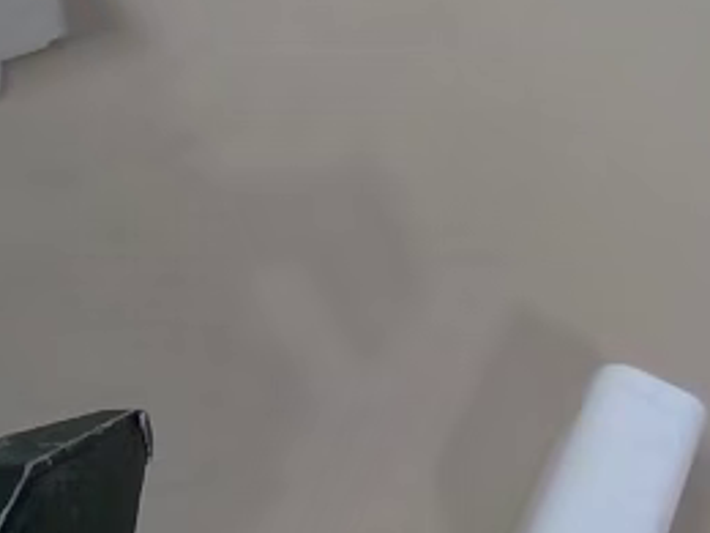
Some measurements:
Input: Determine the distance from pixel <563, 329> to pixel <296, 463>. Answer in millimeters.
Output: 70
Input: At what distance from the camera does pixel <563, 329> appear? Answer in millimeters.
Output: 246
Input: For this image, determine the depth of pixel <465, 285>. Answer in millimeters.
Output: 249
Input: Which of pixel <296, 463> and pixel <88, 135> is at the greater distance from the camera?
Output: pixel <88, 135>
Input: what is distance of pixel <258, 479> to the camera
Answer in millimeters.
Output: 218
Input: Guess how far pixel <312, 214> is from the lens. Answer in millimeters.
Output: 253
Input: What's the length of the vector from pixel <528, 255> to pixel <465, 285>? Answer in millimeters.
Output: 18
